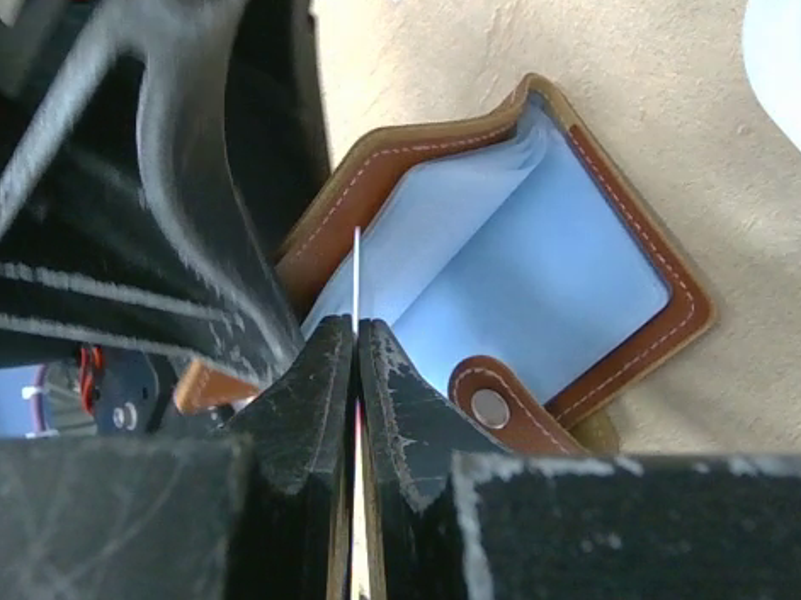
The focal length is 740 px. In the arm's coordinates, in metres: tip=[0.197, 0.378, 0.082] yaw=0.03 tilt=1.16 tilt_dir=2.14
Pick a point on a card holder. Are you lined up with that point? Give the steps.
Card holder: at (526, 271)
Going straight down, the gripper lands at: (539, 327)
Gap right in the picture: about -0.003 m
Gap up in the picture: about 0.014 m
Picture right, in the arm's axes = (cos(yaw), sin(yaw)) = (cos(0.03), sin(0.03)) = (1.000, 0.030)
Picture up, in the arm's axes = (-sin(yaw), cos(yaw)) = (-0.030, 1.000)
Move = gap right * picture right + gap up * picture up = -0.003 * (1.000, 0.030) + 0.014 * (-0.030, 1.000) = (-0.003, 0.014) m
Target = tip + move = (0.197, 0.378) + (-0.003, 0.014) = (0.194, 0.392) m
Distance to move = sqrt((-0.003)^2 + 0.014^2) = 0.014 m
Lined up (within 0.02 m)? 0.014 < 0.02, so yes
